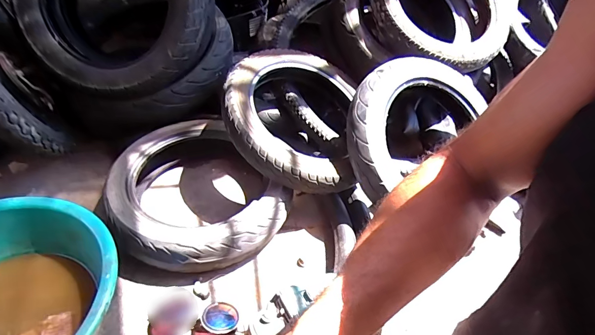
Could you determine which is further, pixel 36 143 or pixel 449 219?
pixel 36 143

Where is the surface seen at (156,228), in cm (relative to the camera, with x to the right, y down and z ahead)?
(-23.9, 10.4, 60.2)

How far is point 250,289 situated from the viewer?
0.627 m

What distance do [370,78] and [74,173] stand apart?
0.667m

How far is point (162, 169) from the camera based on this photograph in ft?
2.647

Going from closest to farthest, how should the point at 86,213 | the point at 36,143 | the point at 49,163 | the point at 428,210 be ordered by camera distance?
the point at 428,210 → the point at 86,213 → the point at 36,143 → the point at 49,163

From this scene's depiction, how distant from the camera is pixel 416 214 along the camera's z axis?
1.128 ft

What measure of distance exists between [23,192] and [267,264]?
0.546 meters

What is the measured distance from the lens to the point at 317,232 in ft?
2.365

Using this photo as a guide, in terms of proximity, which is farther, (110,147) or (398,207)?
(110,147)

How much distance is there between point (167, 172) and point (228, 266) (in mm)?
299

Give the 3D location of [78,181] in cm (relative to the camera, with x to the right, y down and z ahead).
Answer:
(-47.7, 3.1, 77.2)

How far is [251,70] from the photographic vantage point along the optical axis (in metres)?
0.742

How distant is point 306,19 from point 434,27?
0.365 meters

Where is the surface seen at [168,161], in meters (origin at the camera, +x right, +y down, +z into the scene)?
(-0.293, -0.014, 0.803)

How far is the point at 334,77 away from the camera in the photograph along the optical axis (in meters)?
0.851

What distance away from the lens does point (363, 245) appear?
1.130ft

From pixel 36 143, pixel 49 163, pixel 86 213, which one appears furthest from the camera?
pixel 49 163

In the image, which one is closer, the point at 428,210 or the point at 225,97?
the point at 428,210

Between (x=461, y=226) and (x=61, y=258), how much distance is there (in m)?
0.652

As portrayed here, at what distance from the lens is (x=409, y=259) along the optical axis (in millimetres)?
328

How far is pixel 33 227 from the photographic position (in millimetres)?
602

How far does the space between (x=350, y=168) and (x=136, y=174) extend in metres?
0.423
